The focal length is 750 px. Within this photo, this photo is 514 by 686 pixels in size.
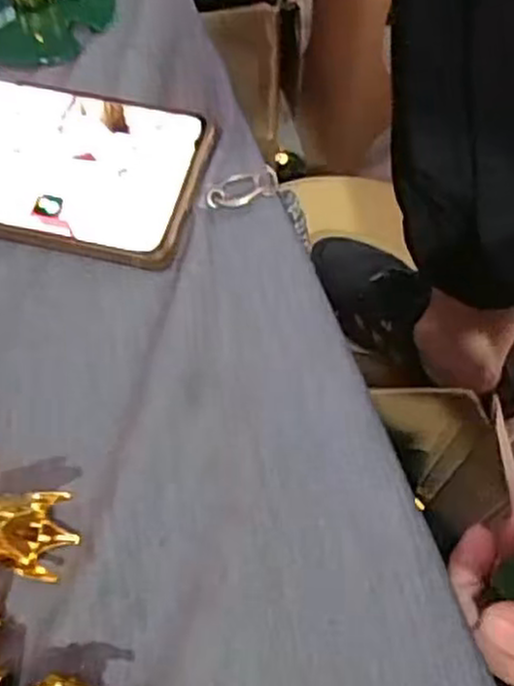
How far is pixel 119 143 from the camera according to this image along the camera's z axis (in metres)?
0.320

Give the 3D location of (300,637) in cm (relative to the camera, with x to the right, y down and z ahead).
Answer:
(1.4, 9.5, 23.7)

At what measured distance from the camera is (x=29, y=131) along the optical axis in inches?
12.88

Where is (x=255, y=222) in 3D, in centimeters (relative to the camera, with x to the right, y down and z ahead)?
(-0.1, -5.0, 31.6)

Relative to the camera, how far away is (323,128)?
1174 mm

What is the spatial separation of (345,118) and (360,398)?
38.19 inches

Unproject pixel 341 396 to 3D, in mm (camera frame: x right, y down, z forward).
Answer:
(31, 20, 275)

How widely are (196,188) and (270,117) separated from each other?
650 mm

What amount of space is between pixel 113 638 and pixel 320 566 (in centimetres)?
7.1

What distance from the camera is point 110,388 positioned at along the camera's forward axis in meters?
0.279

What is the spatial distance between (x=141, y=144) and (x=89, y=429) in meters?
0.126

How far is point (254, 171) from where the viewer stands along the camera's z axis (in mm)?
327

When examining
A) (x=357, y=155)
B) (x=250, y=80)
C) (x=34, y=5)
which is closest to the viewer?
(x=34, y=5)

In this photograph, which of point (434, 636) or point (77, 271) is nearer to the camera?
point (434, 636)

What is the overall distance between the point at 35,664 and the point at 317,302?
16.4 centimetres

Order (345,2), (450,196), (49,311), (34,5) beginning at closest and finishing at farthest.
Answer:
1. (49,311)
2. (34,5)
3. (450,196)
4. (345,2)

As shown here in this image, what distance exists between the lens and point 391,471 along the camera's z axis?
262mm

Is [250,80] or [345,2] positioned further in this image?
[345,2]

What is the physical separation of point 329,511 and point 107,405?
9.0 centimetres

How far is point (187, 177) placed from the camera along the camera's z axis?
1.023 feet

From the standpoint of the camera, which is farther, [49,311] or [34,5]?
[34,5]

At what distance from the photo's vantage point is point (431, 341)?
0.617 meters

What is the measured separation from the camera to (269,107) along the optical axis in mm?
920
